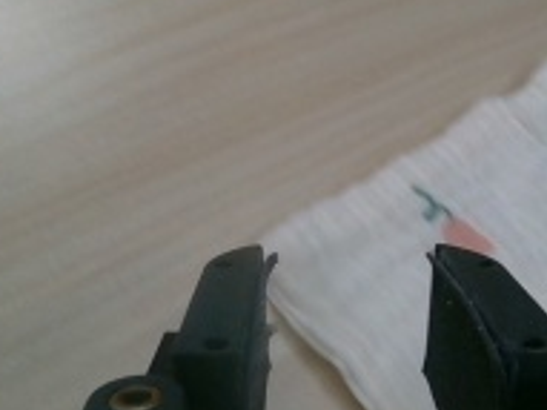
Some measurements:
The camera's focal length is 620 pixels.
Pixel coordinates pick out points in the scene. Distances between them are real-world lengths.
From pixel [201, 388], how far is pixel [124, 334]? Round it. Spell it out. Seven centimetres.
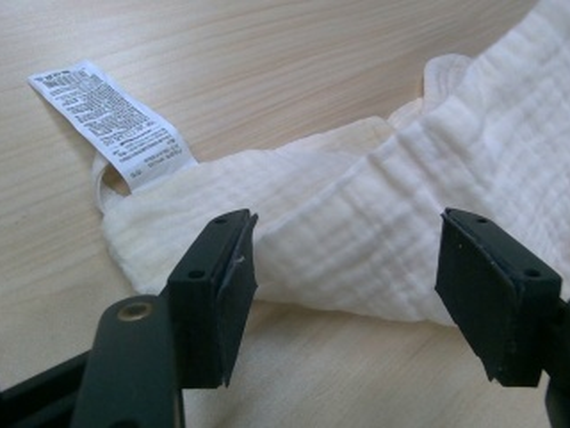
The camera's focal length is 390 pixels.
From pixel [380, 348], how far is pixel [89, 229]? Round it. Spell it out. Twelve centimetres.
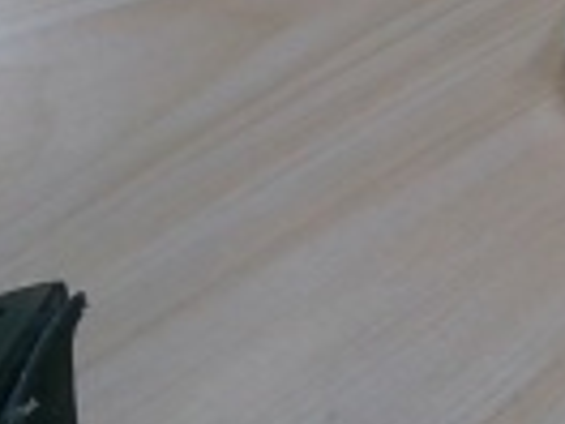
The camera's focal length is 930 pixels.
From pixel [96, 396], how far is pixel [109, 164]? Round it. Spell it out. Five centimetres.
